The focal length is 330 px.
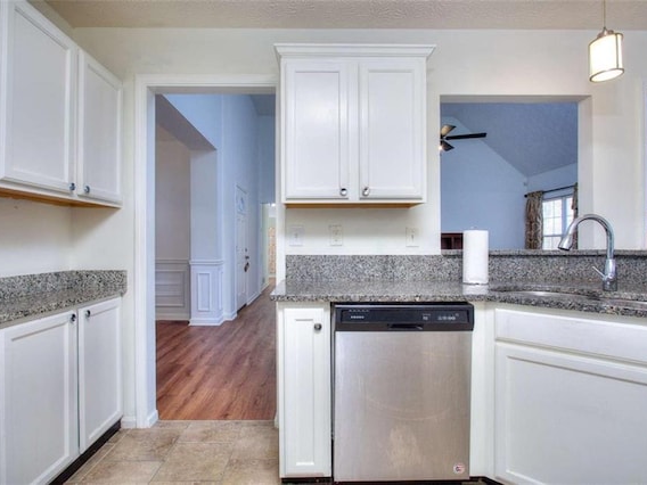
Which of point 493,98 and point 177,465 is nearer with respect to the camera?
point 177,465

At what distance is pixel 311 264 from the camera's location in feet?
6.49

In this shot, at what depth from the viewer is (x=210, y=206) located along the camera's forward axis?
446 centimetres

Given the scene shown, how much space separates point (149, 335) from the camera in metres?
2.05

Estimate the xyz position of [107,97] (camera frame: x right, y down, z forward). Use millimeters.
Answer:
(-1210, -816, 1866)

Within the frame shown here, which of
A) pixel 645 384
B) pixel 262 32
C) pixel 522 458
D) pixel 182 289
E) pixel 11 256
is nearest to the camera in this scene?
pixel 645 384

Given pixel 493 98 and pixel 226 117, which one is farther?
pixel 226 117

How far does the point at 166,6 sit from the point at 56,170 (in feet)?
3.56

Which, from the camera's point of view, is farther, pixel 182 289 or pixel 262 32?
pixel 182 289

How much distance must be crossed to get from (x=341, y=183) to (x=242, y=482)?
5.02 feet

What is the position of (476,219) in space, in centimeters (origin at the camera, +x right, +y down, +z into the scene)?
(347, -53, 725)

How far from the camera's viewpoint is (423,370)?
1.39 meters

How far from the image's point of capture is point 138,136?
2.00 metres

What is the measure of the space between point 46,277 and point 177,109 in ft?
6.39

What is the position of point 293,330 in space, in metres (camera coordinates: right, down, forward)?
(-0.13, 0.39, 1.46)

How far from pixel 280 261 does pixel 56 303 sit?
1.07 m

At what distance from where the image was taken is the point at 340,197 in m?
1.72

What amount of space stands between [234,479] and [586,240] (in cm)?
242

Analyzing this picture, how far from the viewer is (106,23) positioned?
2.00 m

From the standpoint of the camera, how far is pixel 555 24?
75.6 inches

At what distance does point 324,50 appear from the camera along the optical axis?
1.68 meters

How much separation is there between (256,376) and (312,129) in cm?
206

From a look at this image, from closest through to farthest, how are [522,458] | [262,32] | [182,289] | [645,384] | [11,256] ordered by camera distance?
[645,384]
[522,458]
[11,256]
[262,32]
[182,289]
